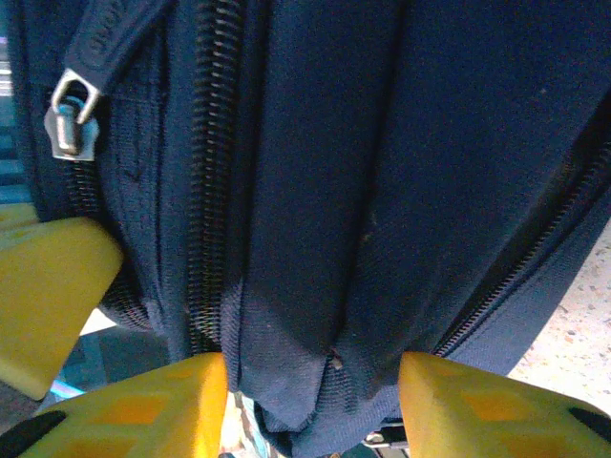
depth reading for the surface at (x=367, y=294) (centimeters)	8.8
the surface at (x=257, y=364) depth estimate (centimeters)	10.4
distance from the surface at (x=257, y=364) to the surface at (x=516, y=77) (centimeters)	9.1
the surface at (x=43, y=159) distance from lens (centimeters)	8.6
